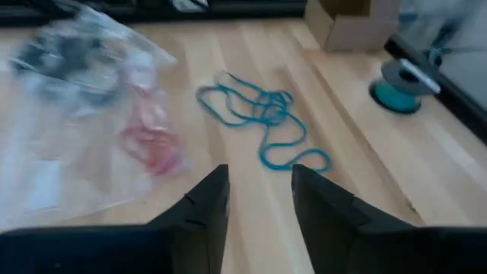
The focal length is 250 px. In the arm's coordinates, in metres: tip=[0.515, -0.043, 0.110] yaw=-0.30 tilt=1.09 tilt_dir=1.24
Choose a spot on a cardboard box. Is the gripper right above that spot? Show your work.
Cardboard box: pixel (352, 25)
Going straight down, the gripper lands at: (248, 255)
Gap right in the image ≈ 0.150 m
Gap up in the image ≈ 0.299 m
Image right, in the arm's axes = (cos(yaw), sin(yaw)) = (cos(-0.30), sin(-0.30)) = (0.955, -0.296)
Image up, in the arm's axes = (-sin(yaw), cos(yaw)) = (0.296, 0.955)
Move = gap right × image right + gap up × image up = 0.150 × (0.955, -0.296) + 0.299 × (0.296, 0.955) = (0.232, 0.241) m
Target = tip + move = (0.515, -0.043) + (0.232, 0.241) = (0.747, 0.198) m
Length of the move = √(0.232² + 0.241²) = 0.335 m
Lined up (within 0.02 m)? 0.335 ≥ 0.02, so no
